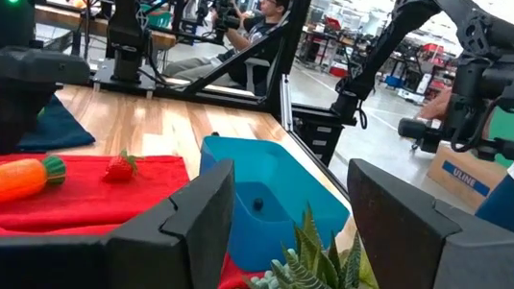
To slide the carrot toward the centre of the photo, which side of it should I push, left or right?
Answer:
left
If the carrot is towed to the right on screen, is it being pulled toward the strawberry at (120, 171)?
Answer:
yes
